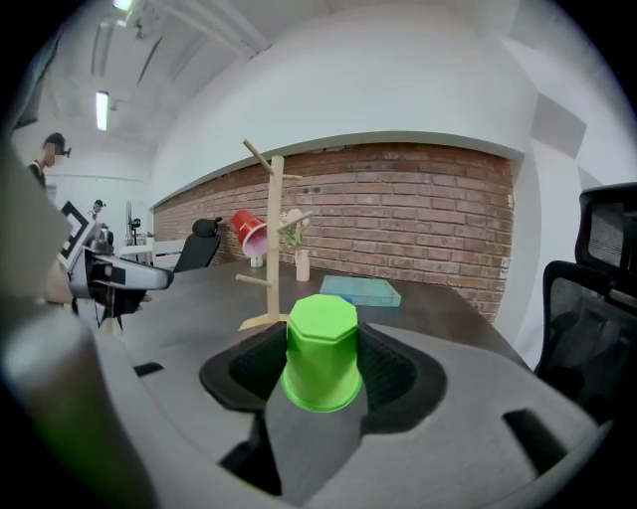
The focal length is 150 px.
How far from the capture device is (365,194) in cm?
70.8

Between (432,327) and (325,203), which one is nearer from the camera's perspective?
(432,327)

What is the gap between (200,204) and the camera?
135.5 cm

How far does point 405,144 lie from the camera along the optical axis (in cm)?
59.6

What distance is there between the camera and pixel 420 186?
600 mm

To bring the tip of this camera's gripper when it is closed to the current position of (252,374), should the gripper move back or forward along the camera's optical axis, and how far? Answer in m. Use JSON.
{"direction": "back", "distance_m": 0.047}

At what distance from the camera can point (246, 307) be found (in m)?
0.374

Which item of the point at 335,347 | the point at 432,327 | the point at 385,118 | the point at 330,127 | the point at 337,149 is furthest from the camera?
the point at 337,149

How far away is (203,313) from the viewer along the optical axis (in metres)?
0.310

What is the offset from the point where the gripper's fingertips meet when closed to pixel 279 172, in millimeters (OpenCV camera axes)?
(-60, -181, 122)

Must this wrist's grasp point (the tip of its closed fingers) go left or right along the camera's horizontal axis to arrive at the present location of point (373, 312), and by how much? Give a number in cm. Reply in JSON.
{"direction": "right", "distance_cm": 16.0}

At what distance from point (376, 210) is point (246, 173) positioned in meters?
0.994

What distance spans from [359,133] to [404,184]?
31.5 centimetres

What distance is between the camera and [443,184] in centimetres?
55.3

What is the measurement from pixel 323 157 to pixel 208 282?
847mm

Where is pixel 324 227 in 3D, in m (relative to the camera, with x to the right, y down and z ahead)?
(0.030, -0.121, 0.810)

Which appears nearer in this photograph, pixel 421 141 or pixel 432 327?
pixel 432 327

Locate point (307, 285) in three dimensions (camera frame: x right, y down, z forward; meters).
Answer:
(-0.049, 0.144, 0.576)

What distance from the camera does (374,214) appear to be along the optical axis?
27.59 inches

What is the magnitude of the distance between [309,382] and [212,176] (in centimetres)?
159.4

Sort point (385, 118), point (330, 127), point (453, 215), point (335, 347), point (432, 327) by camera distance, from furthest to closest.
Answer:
1. point (330, 127)
2. point (453, 215)
3. point (385, 118)
4. point (432, 327)
5. point (335, 347)

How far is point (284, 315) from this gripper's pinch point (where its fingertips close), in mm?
267

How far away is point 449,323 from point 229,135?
5.374 feet

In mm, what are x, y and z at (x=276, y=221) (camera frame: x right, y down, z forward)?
(-71, -46, 239)

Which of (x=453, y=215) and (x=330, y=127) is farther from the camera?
(x=330, y=127)

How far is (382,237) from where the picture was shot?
2.280ft

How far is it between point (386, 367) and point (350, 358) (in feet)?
0.120
